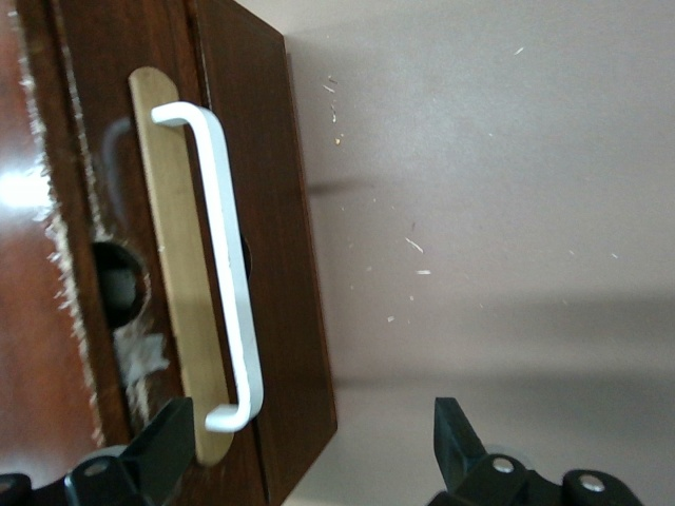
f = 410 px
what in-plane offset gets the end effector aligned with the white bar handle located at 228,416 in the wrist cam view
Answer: left by 4.5 cm and down by 1.9 cm
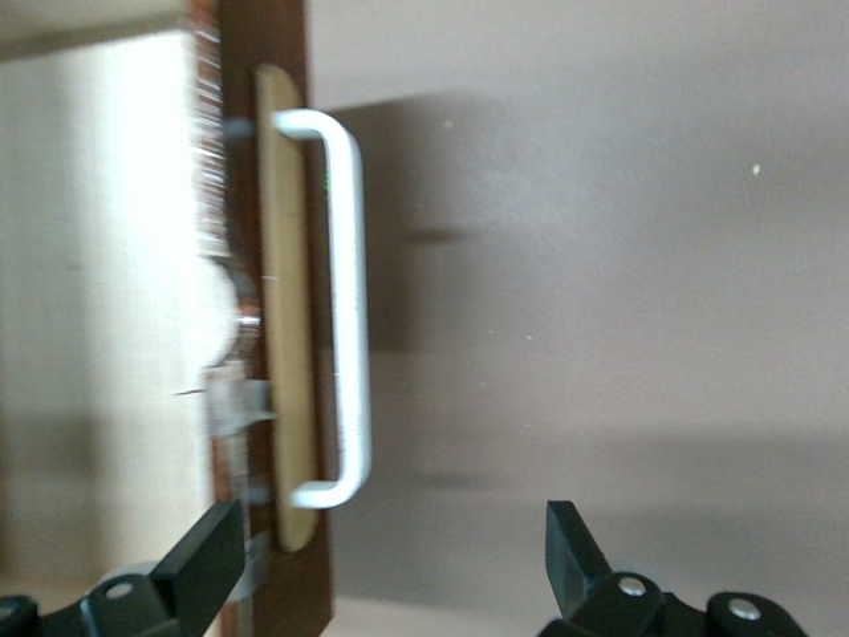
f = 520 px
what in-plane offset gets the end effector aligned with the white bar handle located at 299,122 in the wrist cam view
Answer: left by 4.2 cm and up by 13.9 cm
